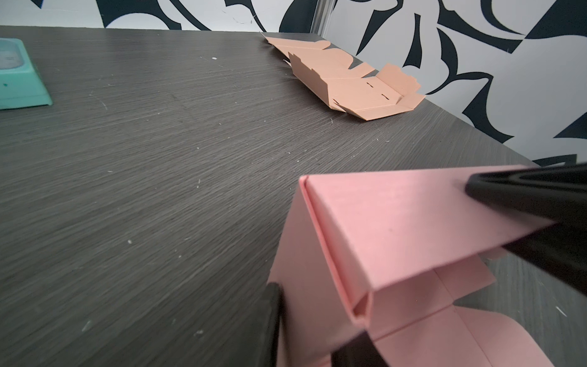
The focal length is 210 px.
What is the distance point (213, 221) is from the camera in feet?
0.54

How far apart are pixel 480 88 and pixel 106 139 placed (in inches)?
26.42

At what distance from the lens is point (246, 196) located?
18.5 cm

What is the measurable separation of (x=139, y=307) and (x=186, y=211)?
6.0 centimetres

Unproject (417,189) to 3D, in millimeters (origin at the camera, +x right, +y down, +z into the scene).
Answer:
(47, 2, 77)

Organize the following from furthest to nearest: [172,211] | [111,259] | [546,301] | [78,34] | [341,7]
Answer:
[341,7]
[78,34]
[546,301]
[172,211]
[111,259]

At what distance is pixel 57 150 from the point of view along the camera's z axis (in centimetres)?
16.9

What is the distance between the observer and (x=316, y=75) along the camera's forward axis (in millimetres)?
280

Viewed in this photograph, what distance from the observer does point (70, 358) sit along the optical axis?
10.5 cm

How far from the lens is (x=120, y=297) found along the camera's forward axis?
123 mm

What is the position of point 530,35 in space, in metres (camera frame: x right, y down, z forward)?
(0.461, -0.269, 0.376)

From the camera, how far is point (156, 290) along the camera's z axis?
12.9 cm

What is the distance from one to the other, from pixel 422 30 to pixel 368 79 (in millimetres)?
201

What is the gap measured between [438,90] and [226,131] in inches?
21.71

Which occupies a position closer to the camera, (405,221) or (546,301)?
(405,221)

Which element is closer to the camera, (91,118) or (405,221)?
(405,221)

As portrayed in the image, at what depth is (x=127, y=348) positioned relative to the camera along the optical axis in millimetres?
111

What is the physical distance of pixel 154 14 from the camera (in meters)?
0.37

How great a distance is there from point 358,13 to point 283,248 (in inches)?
27.51

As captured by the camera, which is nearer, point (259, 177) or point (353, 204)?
point (353, 204)

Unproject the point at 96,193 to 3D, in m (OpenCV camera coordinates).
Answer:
(-0.139, 0.006, 0.155)

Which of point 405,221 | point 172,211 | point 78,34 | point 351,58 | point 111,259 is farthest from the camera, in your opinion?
point 351,58

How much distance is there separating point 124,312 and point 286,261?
0.330 feet
